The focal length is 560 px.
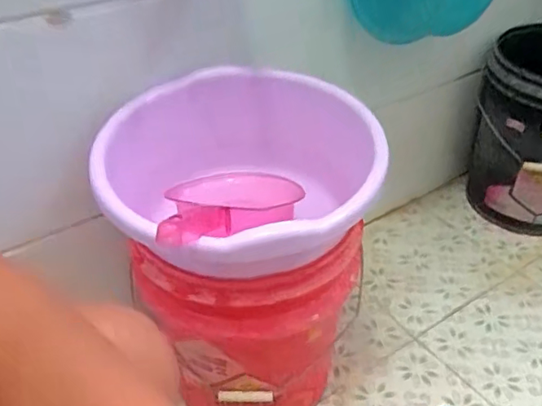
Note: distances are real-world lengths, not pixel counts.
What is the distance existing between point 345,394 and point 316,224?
49.7cm

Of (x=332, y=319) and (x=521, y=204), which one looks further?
(x=521, y=204)

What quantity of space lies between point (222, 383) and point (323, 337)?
0.514 ft

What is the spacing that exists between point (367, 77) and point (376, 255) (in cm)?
37.9

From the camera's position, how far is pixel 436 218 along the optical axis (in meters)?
1.297

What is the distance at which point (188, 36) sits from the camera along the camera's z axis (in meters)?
0.901

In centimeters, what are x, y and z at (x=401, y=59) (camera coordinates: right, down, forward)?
(26.2, -28.5, 113.5)

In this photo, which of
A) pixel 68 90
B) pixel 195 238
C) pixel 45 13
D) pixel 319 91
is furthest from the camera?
pixel 68 90

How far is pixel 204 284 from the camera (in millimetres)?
635

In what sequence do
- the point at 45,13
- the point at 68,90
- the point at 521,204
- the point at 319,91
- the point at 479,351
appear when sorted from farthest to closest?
the point at 521,204 → the point at 479,351 → the point at 68,90 → the point at 319,91 → the point at 45,13

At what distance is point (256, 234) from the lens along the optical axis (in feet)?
1.834

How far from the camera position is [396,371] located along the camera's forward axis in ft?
3.192

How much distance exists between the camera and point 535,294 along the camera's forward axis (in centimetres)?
110.7

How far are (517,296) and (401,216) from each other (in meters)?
0.324

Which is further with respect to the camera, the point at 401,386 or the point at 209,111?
the point at 401,386

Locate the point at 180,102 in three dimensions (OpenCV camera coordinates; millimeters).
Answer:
(-125, -139, 791)

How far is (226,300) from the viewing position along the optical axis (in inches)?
25.33

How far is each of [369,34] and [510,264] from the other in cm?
56.5

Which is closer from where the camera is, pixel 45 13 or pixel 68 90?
pixel 45 13

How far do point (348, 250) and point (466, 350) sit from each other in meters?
0.459

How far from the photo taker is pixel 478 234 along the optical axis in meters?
1.256

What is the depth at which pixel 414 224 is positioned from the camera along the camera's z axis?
4.235ft

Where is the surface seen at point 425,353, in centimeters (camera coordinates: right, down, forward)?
(28.1, 27.5, 99.9)
